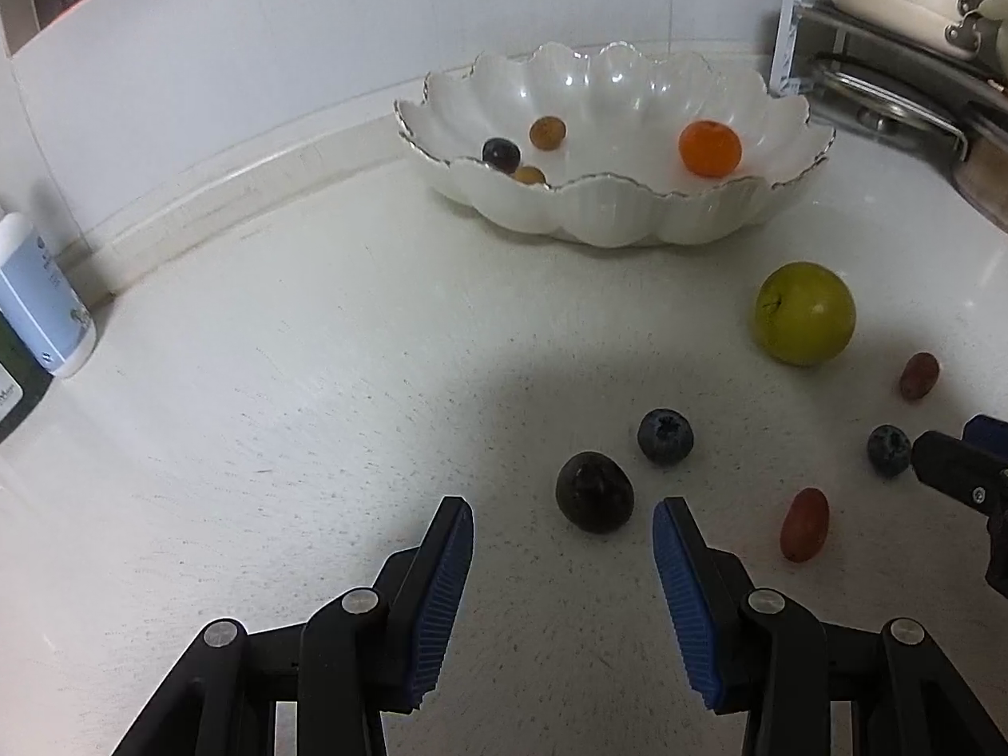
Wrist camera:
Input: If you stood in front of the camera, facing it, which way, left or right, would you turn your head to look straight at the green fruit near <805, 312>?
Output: left
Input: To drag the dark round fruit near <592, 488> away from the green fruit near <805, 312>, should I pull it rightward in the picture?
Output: no
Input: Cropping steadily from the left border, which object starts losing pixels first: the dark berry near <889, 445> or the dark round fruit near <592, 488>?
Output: the dark round fruit
